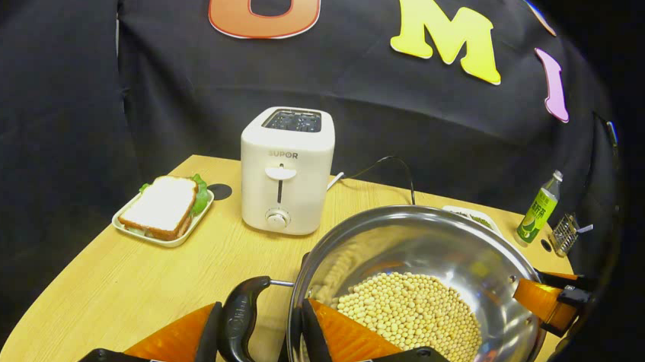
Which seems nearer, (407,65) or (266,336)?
(266,336)

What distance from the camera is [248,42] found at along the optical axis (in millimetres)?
463

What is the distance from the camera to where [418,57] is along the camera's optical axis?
0.51 m

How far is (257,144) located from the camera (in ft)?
0.90

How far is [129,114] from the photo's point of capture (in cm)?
47.1

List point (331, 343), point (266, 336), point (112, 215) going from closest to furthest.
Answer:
1. point (331, 343)
2. point (266, 336)
3. point (112, 215)

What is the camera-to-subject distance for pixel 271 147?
0.902ft

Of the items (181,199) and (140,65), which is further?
(140,65)

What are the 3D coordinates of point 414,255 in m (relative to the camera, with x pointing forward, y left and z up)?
(0.260, -0.112, -0.094)

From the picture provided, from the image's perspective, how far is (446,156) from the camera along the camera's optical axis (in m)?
0.61

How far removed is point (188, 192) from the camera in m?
0.33

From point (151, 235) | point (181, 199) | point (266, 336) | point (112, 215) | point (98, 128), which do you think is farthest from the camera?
point (112, 215)

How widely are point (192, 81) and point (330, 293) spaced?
1.931ft

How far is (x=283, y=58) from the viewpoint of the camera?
0.50 meters

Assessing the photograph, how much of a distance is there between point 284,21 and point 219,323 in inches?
24.25

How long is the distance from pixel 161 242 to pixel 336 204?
0.30m

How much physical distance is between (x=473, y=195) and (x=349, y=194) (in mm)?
456

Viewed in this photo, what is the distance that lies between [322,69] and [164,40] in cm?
40.1

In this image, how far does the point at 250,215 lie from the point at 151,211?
0.14 meters

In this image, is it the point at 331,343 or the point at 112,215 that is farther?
the point at 112,215

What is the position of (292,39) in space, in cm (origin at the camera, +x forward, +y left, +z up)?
(47.5, 4.8, 37.6)

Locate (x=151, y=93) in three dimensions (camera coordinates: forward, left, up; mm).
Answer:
(482, 421, 277)

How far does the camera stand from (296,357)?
99mm
